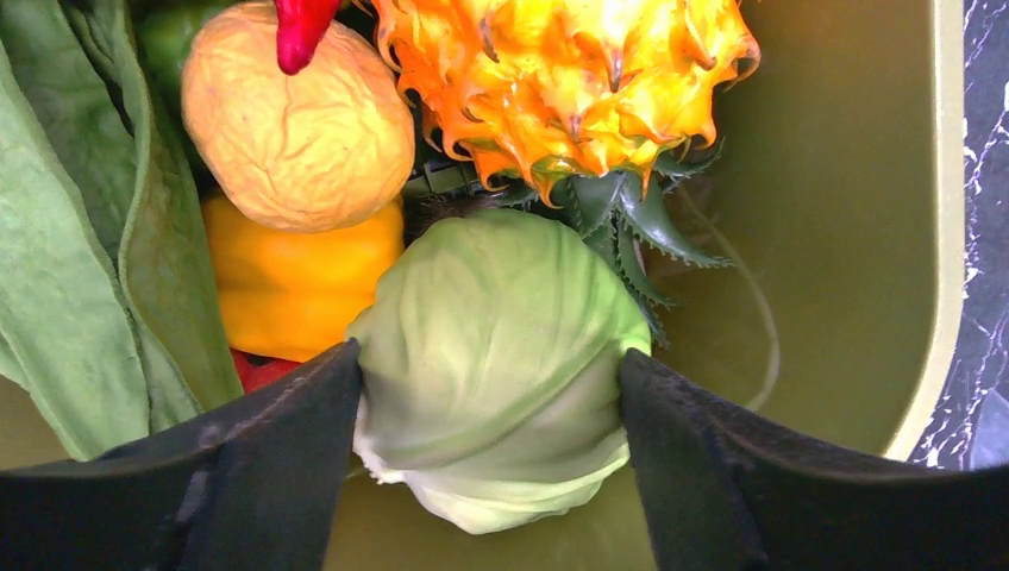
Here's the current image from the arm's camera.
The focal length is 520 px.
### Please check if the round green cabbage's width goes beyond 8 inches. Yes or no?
No.

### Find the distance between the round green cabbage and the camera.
~5.2 inches.

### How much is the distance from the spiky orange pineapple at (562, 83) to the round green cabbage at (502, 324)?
~2.3 inches.

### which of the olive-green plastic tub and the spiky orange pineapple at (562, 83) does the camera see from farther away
The olive-green plastic tub.

